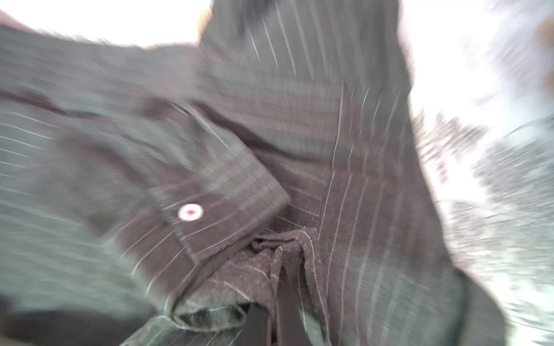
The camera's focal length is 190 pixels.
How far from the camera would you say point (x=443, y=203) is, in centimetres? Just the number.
14.7
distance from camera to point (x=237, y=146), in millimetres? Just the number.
141
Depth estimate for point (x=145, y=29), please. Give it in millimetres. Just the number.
198
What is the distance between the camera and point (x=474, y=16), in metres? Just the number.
0.161
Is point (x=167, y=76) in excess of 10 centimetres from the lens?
yep
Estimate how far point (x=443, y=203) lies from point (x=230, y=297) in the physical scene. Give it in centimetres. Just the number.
16.3
